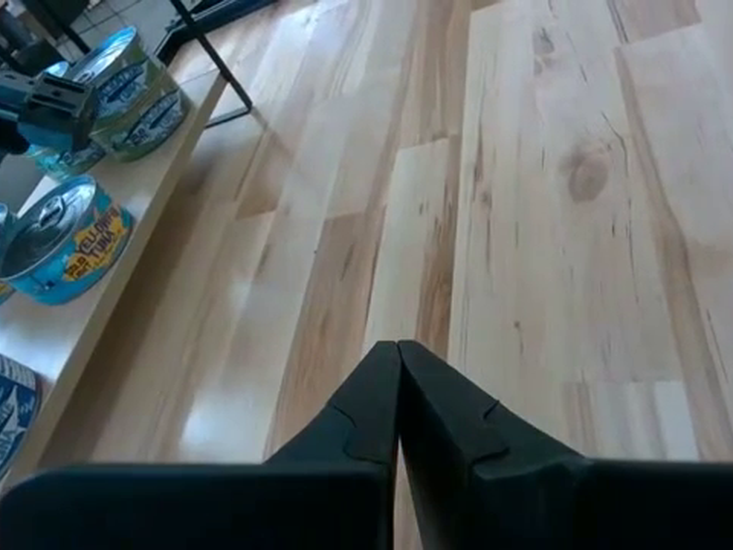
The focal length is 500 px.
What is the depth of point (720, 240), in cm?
19.5
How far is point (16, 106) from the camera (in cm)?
28.1
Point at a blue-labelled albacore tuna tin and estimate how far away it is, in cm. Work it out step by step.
Position in the image: (66, 242)
Edges: (19, 290), (109, 196)
Span in pixels = √((109 - 19)² + (290 - 196)²) = 130 px
Real span ≈ 7.8 cm
Depth = focal length · real span / span in pixels = 500 · 7.8 / 130 = 30.0 cm
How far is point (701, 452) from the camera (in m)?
0.159
